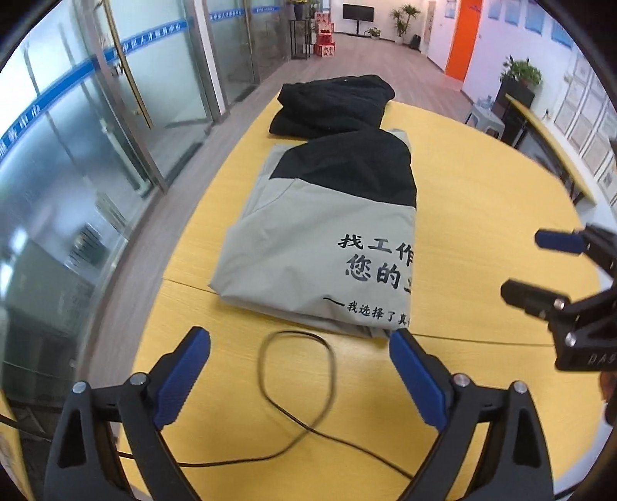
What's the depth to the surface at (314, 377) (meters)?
approx. 0.272 m
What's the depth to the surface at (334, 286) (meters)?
approx. 0.281 m
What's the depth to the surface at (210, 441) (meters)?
approx. 0.232 m
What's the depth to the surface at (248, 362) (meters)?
approx. 0.284 m
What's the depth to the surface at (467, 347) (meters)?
approx. 0.270 m
